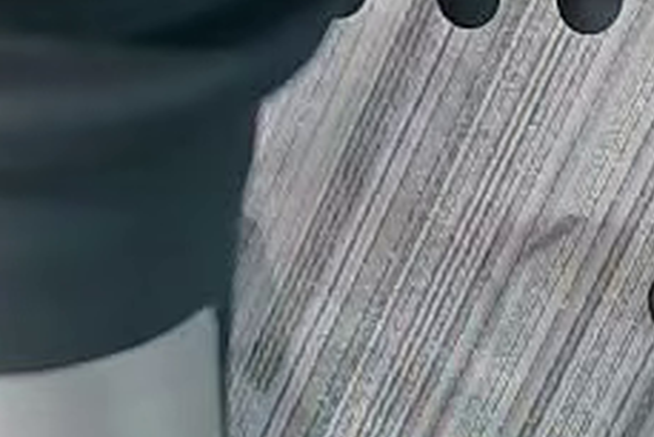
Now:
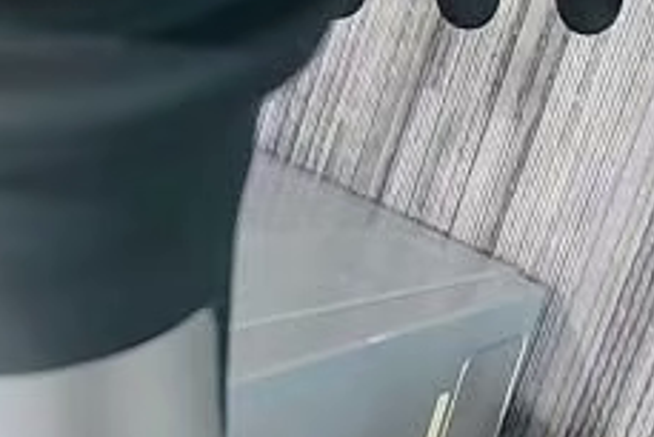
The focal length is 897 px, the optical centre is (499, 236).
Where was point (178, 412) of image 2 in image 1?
on the gripper
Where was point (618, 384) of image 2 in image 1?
[289, 305]
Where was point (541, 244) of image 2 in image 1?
hidden
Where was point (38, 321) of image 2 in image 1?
on the gripper
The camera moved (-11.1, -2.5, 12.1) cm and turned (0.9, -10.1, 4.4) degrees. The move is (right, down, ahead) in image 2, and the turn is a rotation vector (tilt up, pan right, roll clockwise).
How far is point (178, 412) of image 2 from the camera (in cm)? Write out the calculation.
Same point in image 1: it moves with the camera, so can't triangulate
Depth by eye: about 7.7 cm
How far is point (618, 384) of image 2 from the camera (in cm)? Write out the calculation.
Same point in image 1: (289, 305)
Lens distortion: small
Without the rotation = (289, 305) rotated by (-0.9, 10.1, -4.4) degrees = (457, 327)
Shift in x = 457 - 618 = -161 px
Pixels from centre = 457 - 499 = -42 px
Depth = (focal length * move right - pixels from centre * move ahead) / shift = (897 * (-11.1) - (-42) * 12.1) / (-161) = (-9956.7 - (-508.2)) / (-161) = -9448.5 / (-161) = 58.7 cm
